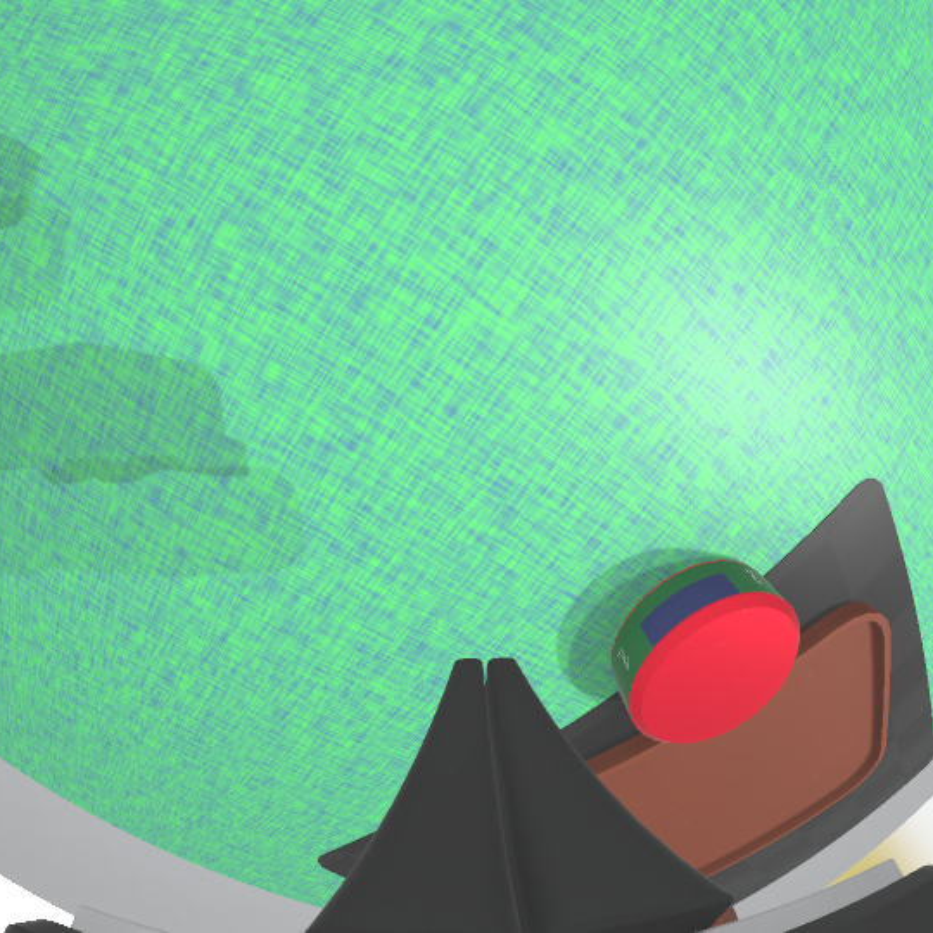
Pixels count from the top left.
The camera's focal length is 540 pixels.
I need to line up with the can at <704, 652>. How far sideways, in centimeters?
right: 10 cm
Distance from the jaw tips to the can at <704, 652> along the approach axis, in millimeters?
62 mm
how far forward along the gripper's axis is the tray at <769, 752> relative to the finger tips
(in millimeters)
98 mm
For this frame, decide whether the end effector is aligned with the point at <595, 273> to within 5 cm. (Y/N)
N
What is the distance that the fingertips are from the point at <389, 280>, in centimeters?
12 cm
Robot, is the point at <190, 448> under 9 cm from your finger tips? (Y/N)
N
